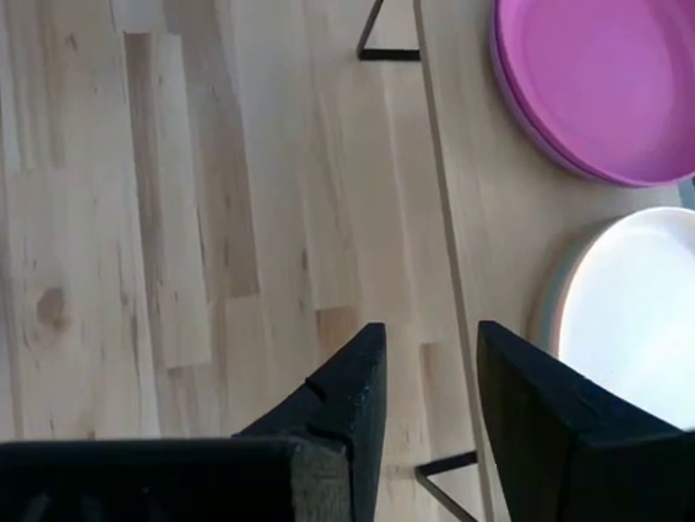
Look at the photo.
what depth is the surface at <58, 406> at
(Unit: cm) 37
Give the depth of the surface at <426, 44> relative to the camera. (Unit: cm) 30
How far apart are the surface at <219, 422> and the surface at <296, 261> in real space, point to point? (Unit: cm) 15
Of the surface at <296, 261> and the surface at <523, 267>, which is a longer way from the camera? surface at <296, 261>
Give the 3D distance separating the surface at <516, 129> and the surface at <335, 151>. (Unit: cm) 18
